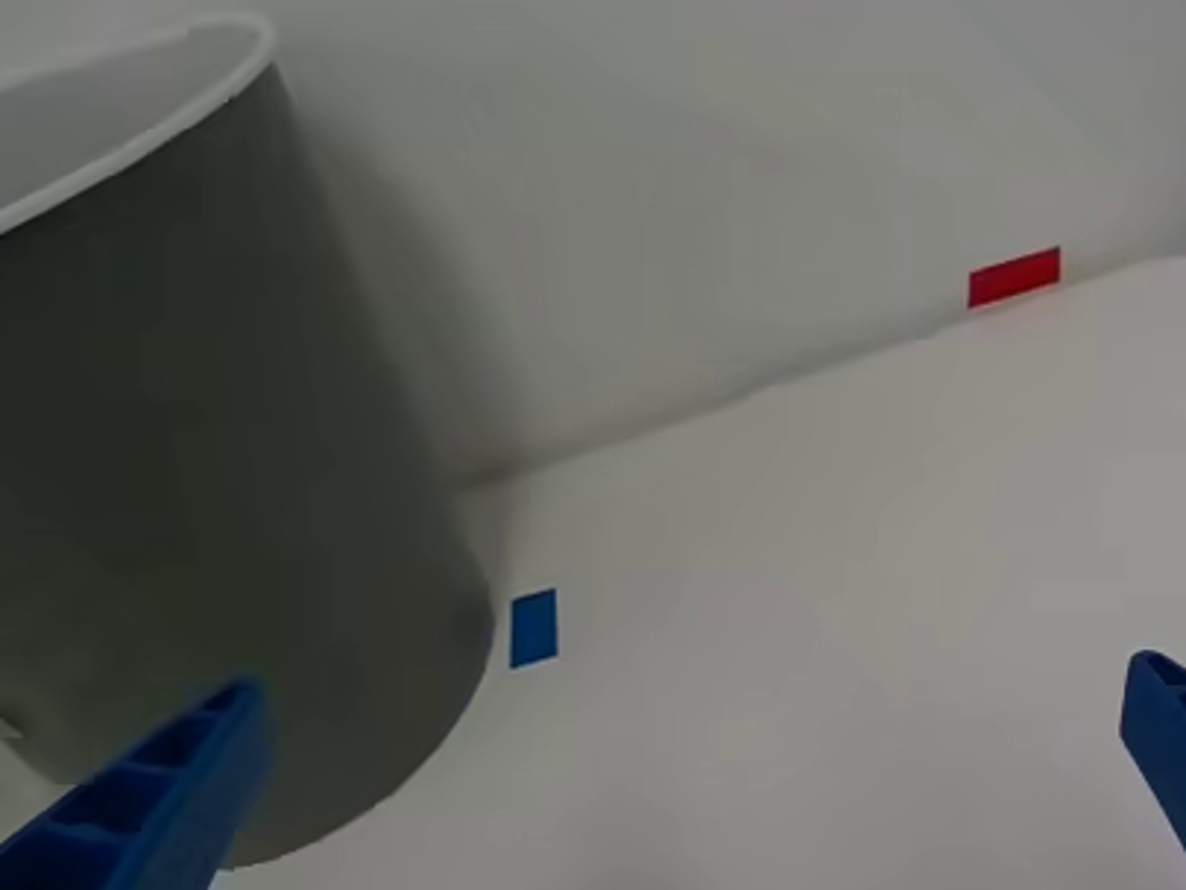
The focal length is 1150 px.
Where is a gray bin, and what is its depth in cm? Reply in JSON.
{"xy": [206, 449], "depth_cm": 31.1}
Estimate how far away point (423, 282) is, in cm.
47.4
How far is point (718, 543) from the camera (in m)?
0.449
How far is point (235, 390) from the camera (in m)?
0.314
